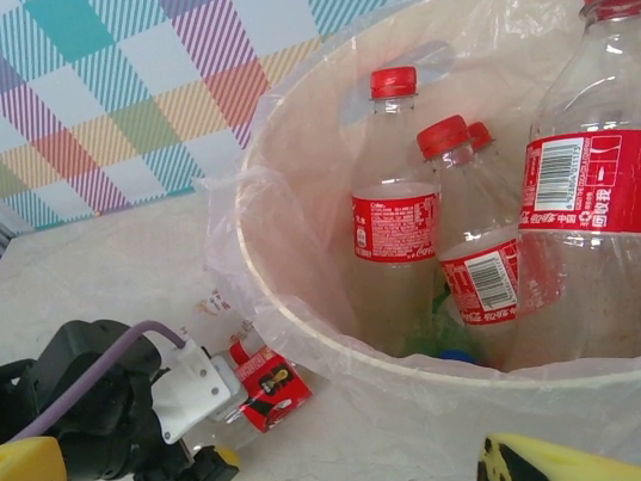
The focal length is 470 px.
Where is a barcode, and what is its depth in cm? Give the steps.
Location: (558, 177)
Edges: (554, 210), (563, 139)
Apparent span = √((563 - 554)² + (210 - 139)²) = 72 px
Real span ≈ 3.4 cm
Distance from the camera = focal length · real span / apparent span = 470 · 3.4 / 72 = 22.2 cm
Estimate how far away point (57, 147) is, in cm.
80.4
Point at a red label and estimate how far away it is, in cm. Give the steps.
Location: (586, 179)
Edges: (584, 133), (584, 230)
Apparent span = 230 - 133 = 97 px
Real span ≈ 4.6 cm
Distance from the camera = focal length · real span / apparent span = 470 · 4.6 / 97 = 22.3 cm
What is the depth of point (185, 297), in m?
0.665
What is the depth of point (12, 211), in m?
0.958
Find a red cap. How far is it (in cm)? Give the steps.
Location: (390, 84)
Edges: (371, 85), (415, 80)
Apparent span = √((415 - 371)² + (85 - 80)²) = 44 px
Real span ≈ 2.8 cm
Distance from the camera = focal length · real span / apparent span = 470 · 2.8 / 44 = 29.9 cm
